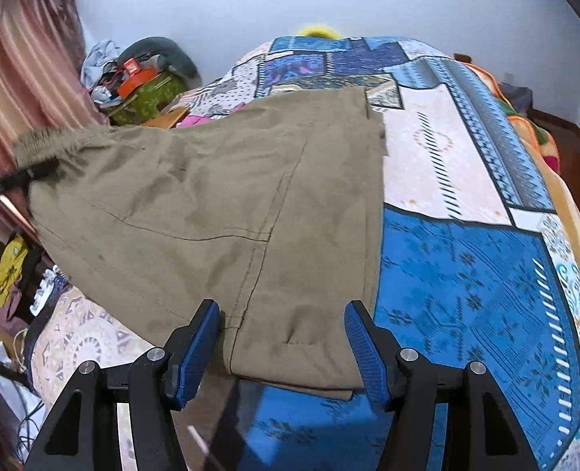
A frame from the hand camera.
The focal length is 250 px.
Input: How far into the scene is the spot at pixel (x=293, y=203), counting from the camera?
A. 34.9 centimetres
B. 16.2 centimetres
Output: B. 16.2 centimetres
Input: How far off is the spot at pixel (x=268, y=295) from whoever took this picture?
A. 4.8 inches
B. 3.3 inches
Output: A. 4.8 inches
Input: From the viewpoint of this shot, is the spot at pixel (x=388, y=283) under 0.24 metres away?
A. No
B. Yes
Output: B. Yes
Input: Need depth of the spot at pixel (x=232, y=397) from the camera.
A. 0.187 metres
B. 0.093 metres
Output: B. 0.093 metres
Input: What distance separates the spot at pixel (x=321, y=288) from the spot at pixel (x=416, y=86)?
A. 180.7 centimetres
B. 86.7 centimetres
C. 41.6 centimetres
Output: C. 41.6 centimetres
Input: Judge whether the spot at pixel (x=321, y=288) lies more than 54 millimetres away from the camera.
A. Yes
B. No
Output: A. Yes
